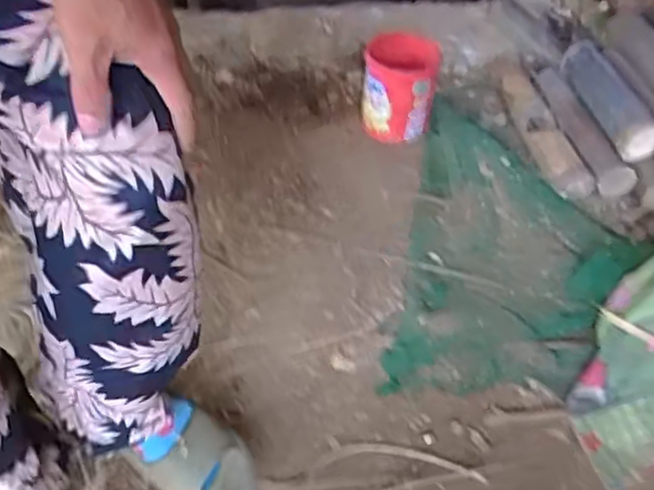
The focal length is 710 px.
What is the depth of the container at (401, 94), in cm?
137.6
